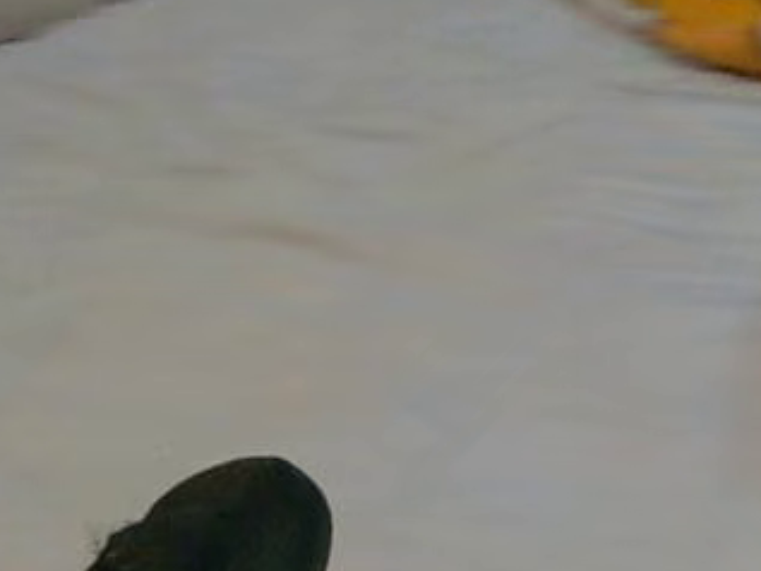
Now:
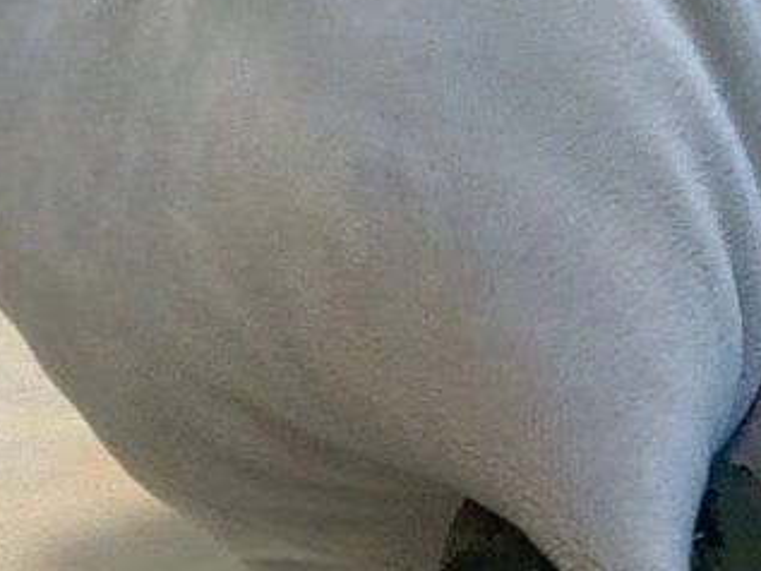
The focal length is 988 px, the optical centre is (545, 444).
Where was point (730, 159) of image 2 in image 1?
out of view
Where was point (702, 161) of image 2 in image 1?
out of view
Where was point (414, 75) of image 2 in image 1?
out of view
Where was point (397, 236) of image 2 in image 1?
out of view
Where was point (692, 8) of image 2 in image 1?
out of view
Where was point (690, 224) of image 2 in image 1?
out of view
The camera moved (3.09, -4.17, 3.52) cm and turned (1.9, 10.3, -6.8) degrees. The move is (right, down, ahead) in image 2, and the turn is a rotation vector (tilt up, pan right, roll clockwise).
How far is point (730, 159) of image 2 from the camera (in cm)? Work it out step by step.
Match in image 1: out of view, so can't triangulate
Depth: about 8.3 cm
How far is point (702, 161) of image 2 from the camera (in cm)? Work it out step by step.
Match in image 1: out of view, so can't triangulate
Depth: about 8.1 cm
